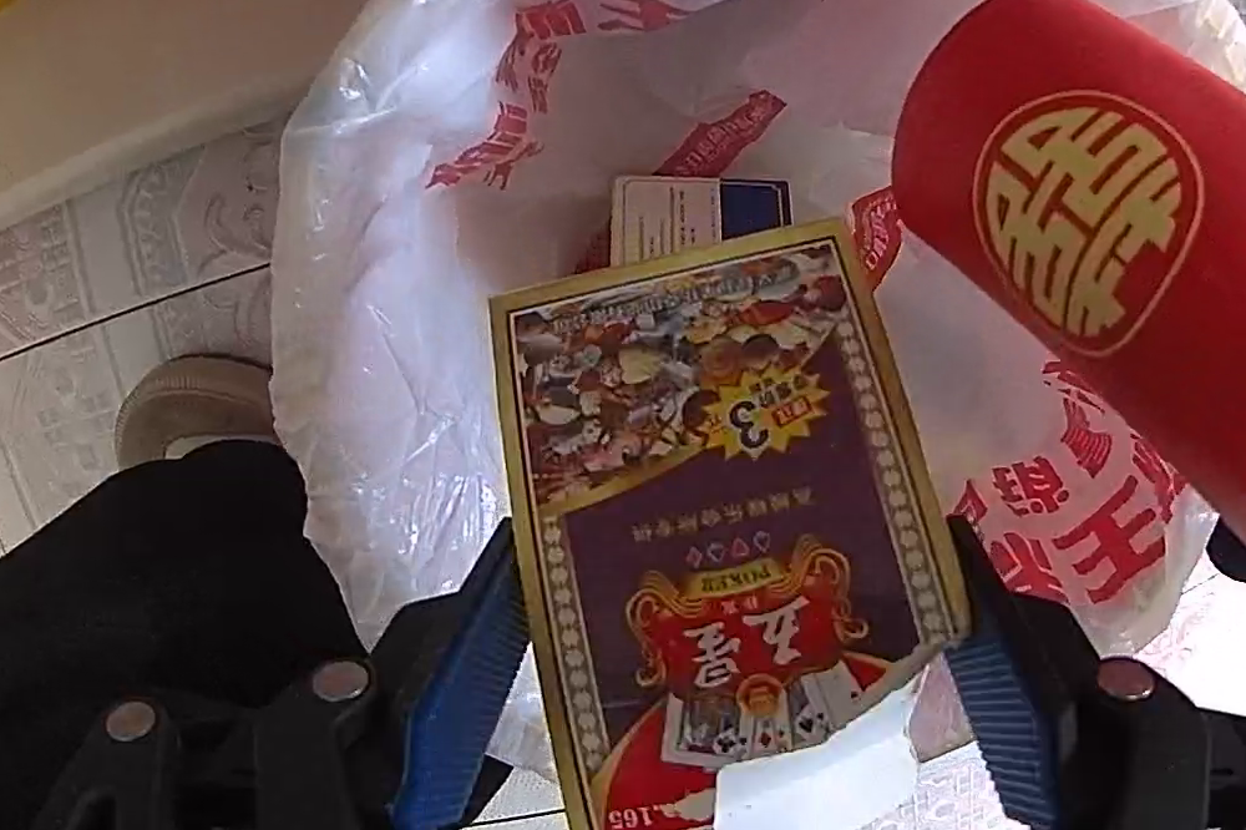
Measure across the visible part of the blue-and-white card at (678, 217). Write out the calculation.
Physical span ≈ 8.6 cm
Edges: (609, 222), (792, 209)
Apparent span = √((792 - 609)² + (222 - 209)²) = 183 px
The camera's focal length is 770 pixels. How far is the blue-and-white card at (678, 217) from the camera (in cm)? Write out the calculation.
Depth = focal length · physical span / apparent span = 770 · 8.6 / 183 = 36.2 cm
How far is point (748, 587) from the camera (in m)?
0.097
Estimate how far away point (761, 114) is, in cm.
32.8
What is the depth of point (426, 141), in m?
0.164
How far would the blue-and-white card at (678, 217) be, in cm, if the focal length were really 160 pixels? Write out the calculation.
Depth = focal length · physical span / apparent span = 160 · 8.6 / 183 = 7.5 cm
